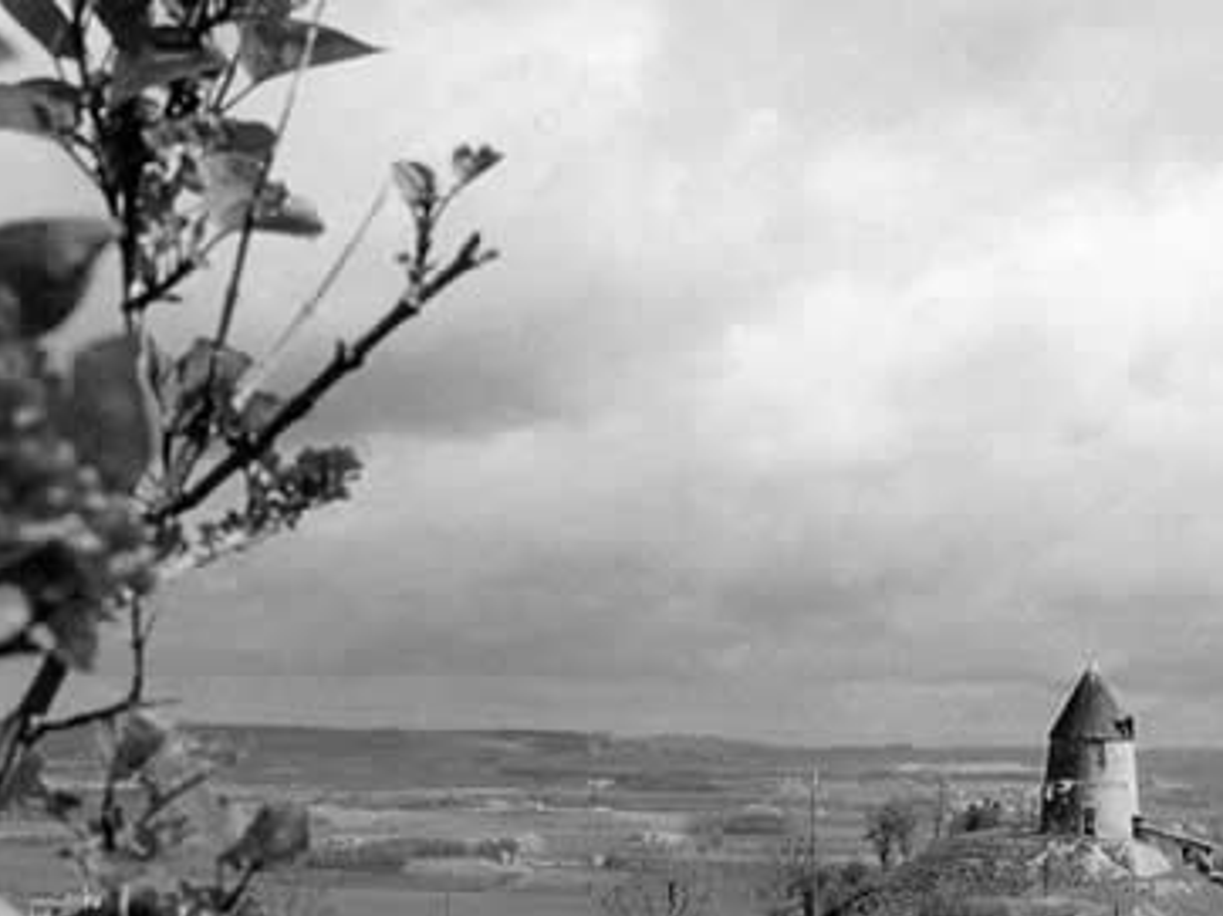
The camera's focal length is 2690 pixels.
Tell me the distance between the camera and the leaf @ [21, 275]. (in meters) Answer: 1.047 meters
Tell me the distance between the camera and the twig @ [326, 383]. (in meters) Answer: 1.090 meters
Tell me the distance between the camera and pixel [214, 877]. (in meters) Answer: 1.090 meters
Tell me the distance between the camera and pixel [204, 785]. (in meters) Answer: 1.093 meters
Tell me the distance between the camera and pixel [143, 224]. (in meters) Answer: 1.094 meters
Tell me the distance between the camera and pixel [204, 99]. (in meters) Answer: 1.101 meters
